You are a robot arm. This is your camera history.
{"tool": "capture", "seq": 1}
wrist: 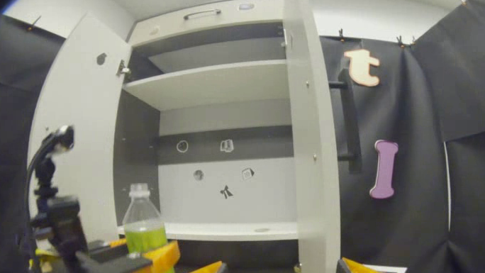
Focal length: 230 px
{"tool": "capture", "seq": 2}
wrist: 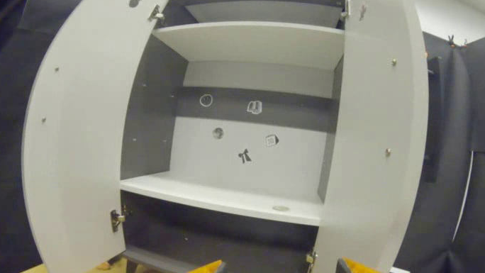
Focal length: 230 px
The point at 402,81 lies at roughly 16cm from the camera.
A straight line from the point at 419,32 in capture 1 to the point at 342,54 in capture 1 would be 73cm long.
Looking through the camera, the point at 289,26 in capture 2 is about 46cm away.
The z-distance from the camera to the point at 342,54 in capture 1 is 110cm.
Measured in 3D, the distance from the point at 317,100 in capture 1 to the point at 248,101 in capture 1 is 64cm.
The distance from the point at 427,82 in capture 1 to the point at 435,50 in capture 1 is 22cm.
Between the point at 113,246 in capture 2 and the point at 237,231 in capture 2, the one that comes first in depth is the point at 113,246 in capture 2.
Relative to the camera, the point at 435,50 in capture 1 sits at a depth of 79cm.
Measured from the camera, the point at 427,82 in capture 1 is 90cm away.
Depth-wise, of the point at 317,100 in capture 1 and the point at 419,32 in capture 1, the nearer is the point at 317,100 in capture 1.
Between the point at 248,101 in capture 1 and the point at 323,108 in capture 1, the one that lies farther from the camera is the point at 248,101 in capture 1.
